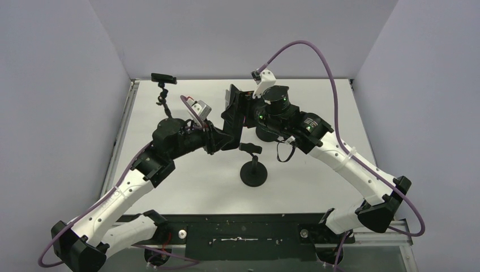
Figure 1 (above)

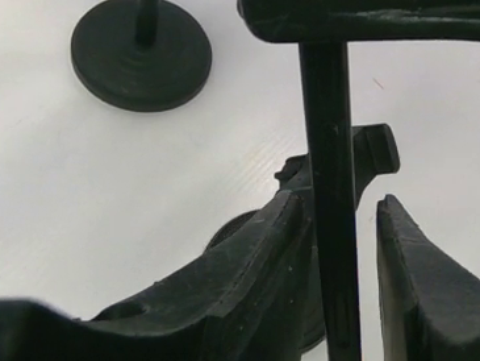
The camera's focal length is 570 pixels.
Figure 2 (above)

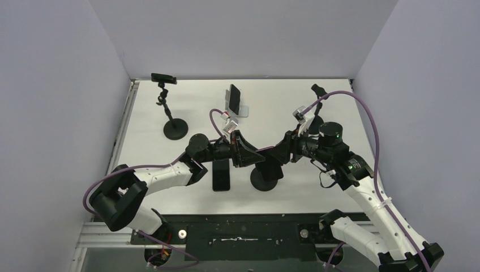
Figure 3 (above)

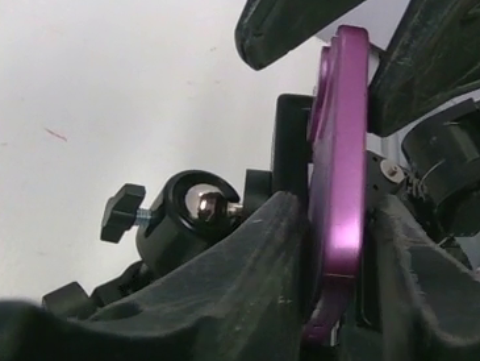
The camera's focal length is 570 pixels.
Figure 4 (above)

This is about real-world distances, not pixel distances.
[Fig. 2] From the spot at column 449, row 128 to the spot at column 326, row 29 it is 50 centimetres.
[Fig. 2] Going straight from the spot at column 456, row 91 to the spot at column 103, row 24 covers 34 centimetres.
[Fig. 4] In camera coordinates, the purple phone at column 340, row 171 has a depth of 12 centimetres.
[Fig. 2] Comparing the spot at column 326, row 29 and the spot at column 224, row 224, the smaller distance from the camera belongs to the spot at column 326, row 29.
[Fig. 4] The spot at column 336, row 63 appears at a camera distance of 13 centimetres.
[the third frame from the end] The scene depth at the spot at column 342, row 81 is 9 centimetres.
